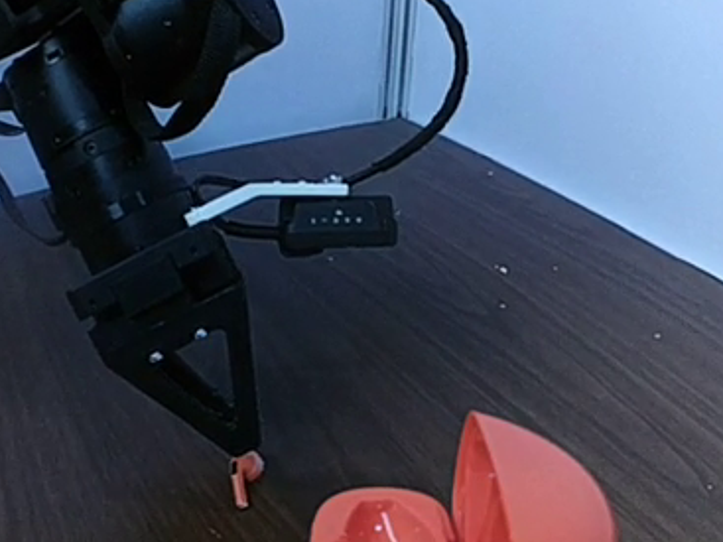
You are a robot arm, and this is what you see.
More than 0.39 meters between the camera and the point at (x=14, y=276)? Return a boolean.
True
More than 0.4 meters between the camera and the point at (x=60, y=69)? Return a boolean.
False
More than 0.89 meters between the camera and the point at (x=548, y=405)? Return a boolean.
False
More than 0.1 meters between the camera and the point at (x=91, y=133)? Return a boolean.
True
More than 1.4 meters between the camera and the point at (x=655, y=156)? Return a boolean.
False
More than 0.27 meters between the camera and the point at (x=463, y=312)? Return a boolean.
True
